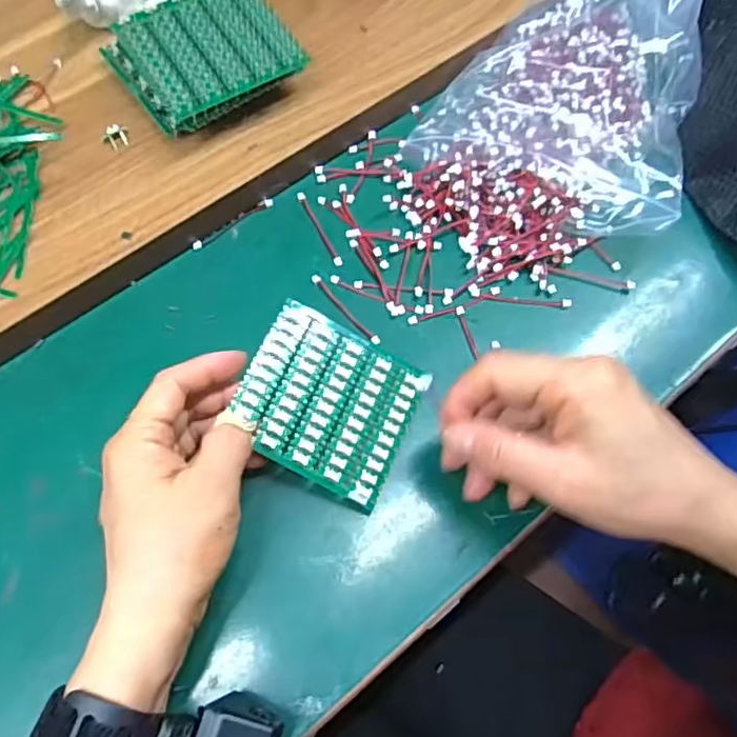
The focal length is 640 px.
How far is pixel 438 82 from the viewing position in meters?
0.445

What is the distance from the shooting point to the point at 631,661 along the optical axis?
40.5 cm

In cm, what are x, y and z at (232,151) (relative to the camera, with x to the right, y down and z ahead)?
(-8.3, -13.0, 38.8)

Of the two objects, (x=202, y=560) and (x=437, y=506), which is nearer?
(x=202, y=560)

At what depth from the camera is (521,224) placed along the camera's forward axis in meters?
0.387

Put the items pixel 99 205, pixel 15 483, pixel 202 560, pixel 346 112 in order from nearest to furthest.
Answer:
1. pixel 202 560
2. pixel 15 483
3. pixel 99 205
4. pixel 346 112

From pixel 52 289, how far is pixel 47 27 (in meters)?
0.202

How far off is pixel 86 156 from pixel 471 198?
0.233 m

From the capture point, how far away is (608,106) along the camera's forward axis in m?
0.417

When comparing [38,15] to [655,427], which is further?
[38,15]

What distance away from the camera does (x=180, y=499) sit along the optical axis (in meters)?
0.250

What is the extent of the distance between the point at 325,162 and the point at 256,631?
0.287 metres

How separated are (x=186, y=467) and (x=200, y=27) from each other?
26.8cm

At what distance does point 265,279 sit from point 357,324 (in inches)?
2.47

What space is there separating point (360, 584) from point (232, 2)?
13.55 inches

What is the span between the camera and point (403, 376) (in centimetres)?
34.6

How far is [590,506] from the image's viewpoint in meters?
0.261

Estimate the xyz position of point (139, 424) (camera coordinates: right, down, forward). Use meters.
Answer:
(-0.099, 0.025, 0.268)

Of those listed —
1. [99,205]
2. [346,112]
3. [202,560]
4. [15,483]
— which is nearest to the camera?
[202,560]

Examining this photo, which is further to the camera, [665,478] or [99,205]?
[99,205]

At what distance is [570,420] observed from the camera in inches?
10.33

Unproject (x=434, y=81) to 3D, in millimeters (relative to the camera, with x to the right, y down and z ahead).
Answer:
(43, -192, 445)

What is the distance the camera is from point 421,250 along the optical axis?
1.284 ft
